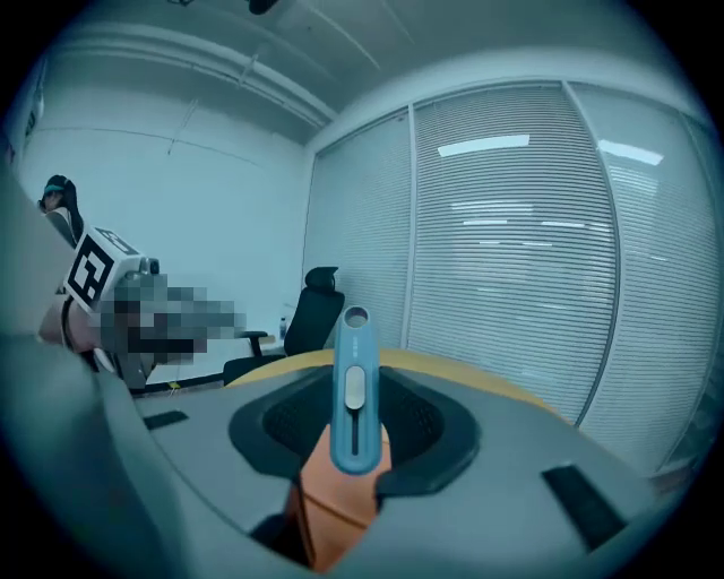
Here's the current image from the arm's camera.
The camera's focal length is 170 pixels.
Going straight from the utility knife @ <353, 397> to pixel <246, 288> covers 1732 mm.
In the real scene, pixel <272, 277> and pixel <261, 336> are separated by 710 mm, point to point.
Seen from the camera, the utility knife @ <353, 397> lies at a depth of 91 mm.
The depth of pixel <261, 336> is 1115 mm.
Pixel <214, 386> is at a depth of 1149 mm.
